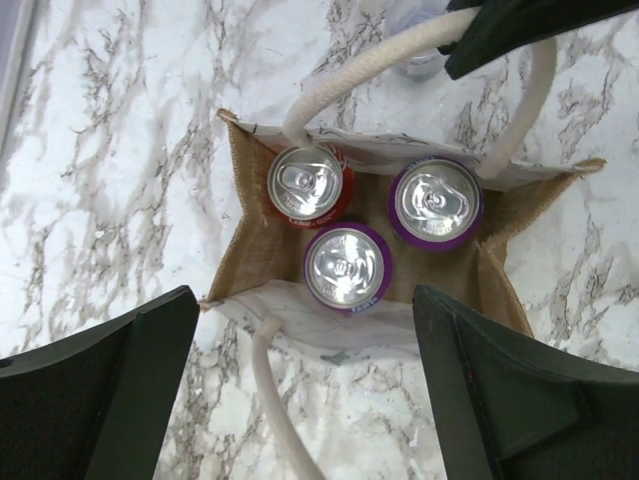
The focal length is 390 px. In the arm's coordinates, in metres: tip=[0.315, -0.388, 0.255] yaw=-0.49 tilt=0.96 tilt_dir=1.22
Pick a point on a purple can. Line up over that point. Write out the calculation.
Purple can: at (435, 199)
Where the gripper would land: (346, 284)
Gap right in the image ~ 0.060 m
Gap up in the image ~ 0.055 m
Image right, in the arm's axes = (cos(yaw), sin(yaw)) = (cos(-0.49), sin(-0.49)) = (0.882, -0.471)
Image up, in the arm's axes = (-sin(yaw), cos(yaw)) = (0.471, 0.882)
Move = gap right * image right + gap up * image up = 0.060 * (0.882, -0.471) + 0.055 * (0.471, 0.882) = (0.079, 0.020) m
New position = tip + move = (0.315, -0.388) + (0.079, 0.020) = (0.394, -0.368) m
Length of the move = sqrt(0.079**2 + 0.020**2) = 0.081 m
Lined up before moving (within 0.02 m)? 0.081 >= 0.02, so no
